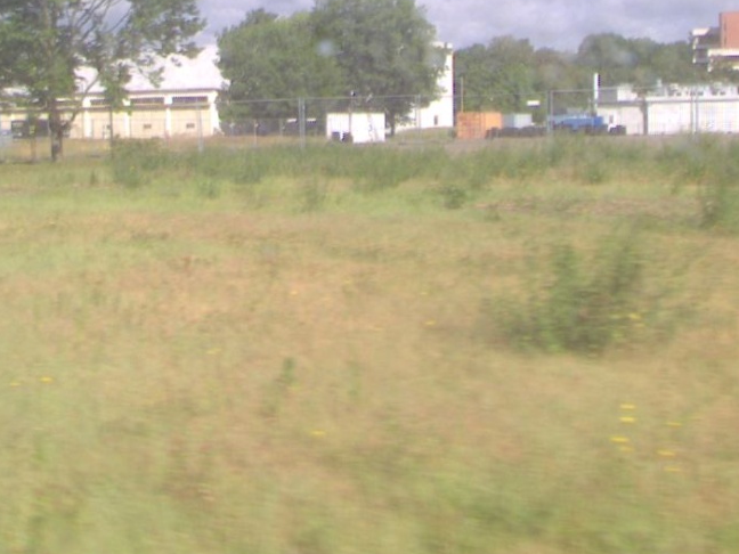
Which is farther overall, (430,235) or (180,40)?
(180,40)

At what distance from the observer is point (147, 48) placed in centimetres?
3227

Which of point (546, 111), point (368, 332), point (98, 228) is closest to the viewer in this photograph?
point (368, 332)

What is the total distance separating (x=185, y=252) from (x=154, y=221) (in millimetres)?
3411

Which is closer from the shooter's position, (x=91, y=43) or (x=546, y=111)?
(x=546, y=111)

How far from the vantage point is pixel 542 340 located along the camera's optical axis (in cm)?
759

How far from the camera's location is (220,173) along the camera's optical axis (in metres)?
24.1

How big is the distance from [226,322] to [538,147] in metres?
18.3

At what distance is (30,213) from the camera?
17278 mm

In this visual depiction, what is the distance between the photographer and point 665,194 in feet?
65.0

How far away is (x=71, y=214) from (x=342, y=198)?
4.41m

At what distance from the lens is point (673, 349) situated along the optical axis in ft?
24.5

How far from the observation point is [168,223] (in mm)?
15157

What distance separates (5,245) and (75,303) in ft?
15.1

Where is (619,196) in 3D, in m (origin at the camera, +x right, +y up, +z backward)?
(4.23, 1.36, -19.92)

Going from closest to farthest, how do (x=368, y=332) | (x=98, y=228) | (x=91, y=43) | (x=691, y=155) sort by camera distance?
(x=368, y=332) < (x=98, y=228) < (x=691, y=155) < (x=91, y=43)

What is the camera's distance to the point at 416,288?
9949mm

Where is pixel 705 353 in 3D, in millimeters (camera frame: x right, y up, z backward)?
(2027, -435, -7287)

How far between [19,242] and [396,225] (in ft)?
16.1

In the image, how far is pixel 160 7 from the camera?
28849mm

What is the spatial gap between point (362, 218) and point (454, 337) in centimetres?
811

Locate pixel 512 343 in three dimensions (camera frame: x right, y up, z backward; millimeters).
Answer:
(925, -410, -7717)

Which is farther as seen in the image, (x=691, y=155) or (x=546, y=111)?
(x=546, y=111)
